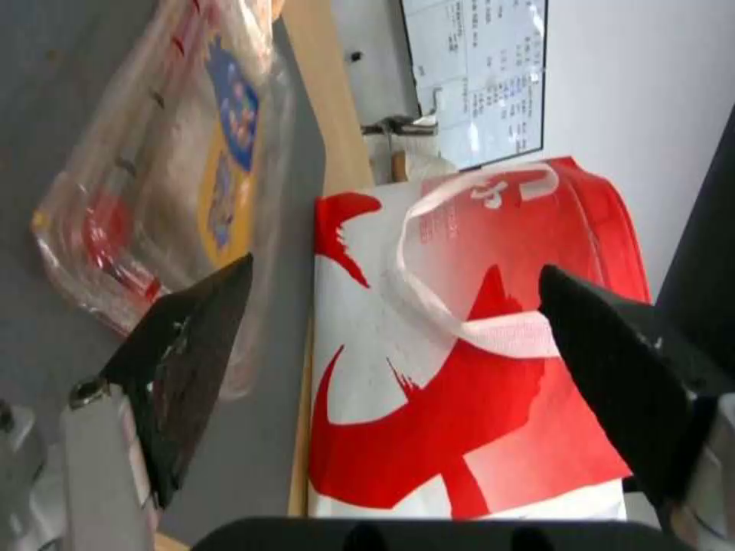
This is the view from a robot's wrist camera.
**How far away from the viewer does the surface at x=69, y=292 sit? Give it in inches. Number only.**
5.8

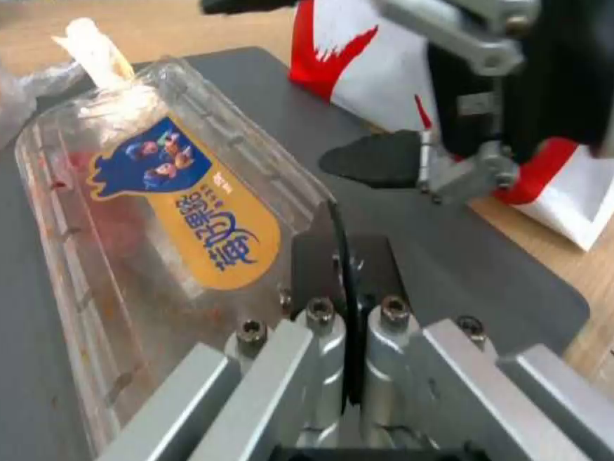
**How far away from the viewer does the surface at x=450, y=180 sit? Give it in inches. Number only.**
6.5

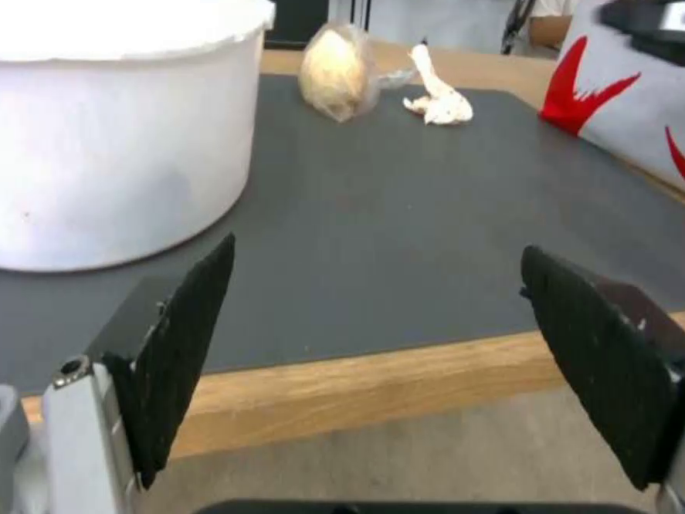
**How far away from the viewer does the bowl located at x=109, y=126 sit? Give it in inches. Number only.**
6.0

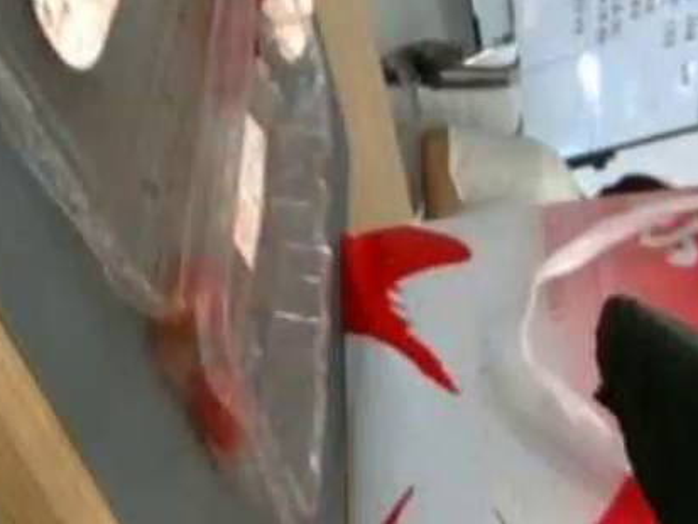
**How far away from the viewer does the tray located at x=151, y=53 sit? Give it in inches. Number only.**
11.2

